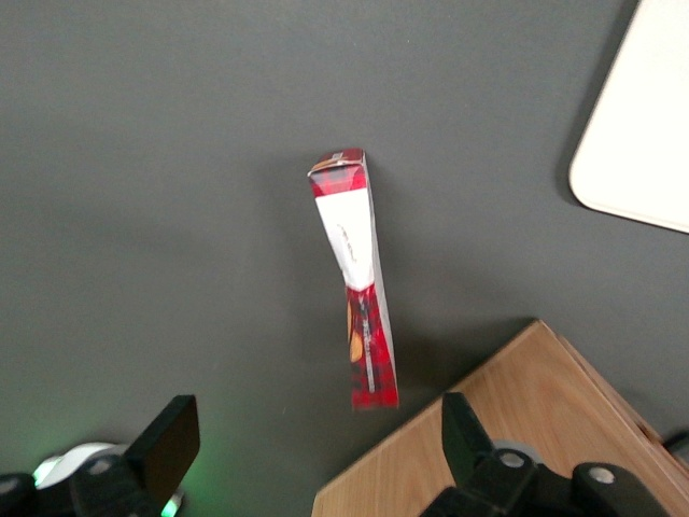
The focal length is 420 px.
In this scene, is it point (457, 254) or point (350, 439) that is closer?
point (457, 254)

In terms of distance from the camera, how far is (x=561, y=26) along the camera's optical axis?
1.123 ft

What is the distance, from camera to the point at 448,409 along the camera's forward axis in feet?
0.446

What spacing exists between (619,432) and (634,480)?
0.236 m

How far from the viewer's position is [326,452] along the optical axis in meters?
0.504

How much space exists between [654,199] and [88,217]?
0.546 metres

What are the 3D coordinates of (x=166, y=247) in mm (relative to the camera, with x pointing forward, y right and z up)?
(429, -187, 17)

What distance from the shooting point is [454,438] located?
5.05 inches

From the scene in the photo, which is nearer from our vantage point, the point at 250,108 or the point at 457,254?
the point at 250,108

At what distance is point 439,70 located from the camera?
359mm

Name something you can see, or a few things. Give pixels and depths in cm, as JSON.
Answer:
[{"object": "flat cream-beige tray", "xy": [646, 141], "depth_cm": 36.3}]

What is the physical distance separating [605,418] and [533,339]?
4.66 inches

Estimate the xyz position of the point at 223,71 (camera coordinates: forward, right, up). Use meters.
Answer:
(0.370, -0.110, 0.171)

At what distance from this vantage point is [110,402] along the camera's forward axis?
1.643 ft

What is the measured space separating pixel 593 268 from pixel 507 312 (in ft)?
0.302

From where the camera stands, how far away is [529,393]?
1.206 feet

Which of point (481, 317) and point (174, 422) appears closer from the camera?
point (174, 422)

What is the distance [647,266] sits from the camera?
0.404 meters
